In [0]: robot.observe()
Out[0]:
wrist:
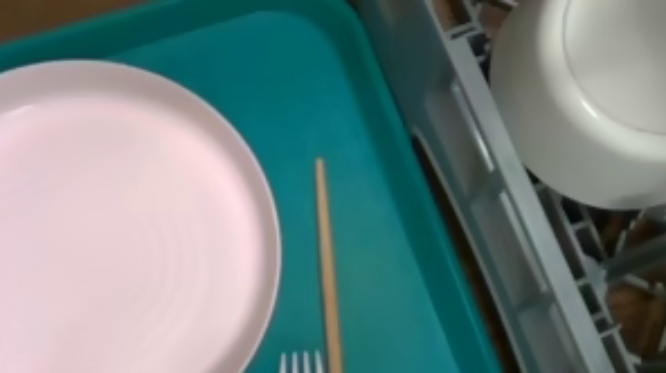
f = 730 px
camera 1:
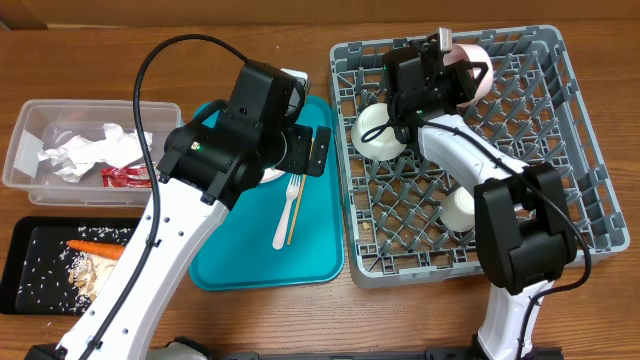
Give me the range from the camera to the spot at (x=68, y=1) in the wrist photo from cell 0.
Approximately 0.397 m.
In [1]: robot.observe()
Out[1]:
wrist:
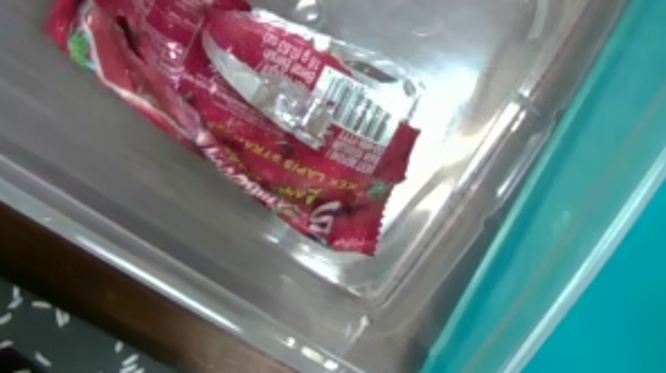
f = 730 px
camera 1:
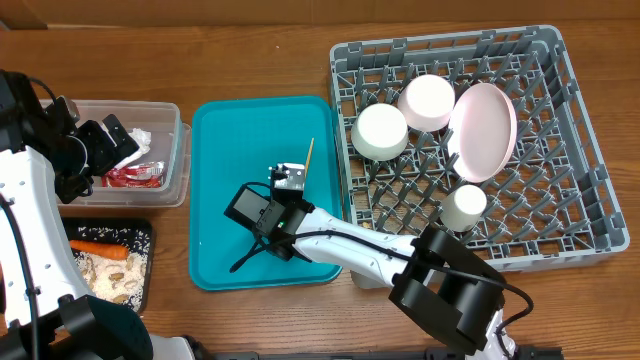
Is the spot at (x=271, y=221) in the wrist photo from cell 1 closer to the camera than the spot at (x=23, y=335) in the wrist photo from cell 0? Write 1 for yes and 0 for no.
1
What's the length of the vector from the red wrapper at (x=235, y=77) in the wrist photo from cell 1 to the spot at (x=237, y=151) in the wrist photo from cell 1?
Approximately 0.027 m.
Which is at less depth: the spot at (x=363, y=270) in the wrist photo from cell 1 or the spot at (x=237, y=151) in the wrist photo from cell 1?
The spot at (x=237, y=151) in the wrist photo from cell 1.
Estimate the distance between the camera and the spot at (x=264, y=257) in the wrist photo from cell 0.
Approximately 0.348 m.
